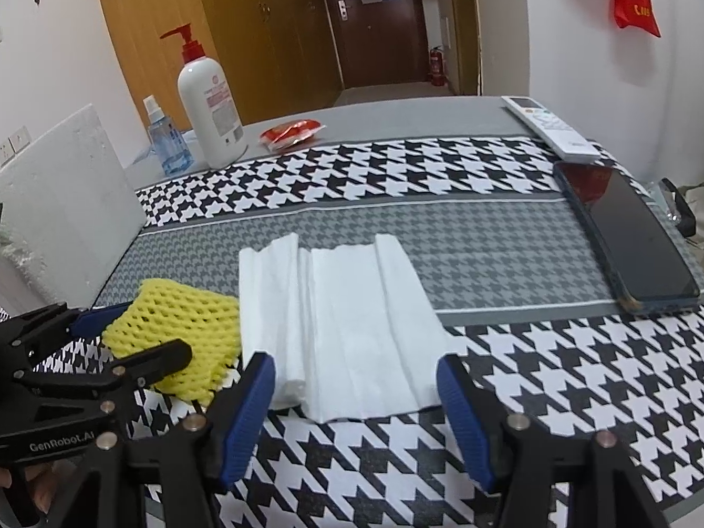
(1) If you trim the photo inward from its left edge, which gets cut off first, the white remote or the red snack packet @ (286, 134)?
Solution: The red snack packet.
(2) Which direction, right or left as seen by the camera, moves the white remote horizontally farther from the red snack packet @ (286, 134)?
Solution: Right.
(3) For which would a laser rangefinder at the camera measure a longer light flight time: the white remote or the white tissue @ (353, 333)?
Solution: The white remote.
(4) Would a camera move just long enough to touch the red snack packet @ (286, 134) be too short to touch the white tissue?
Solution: No.
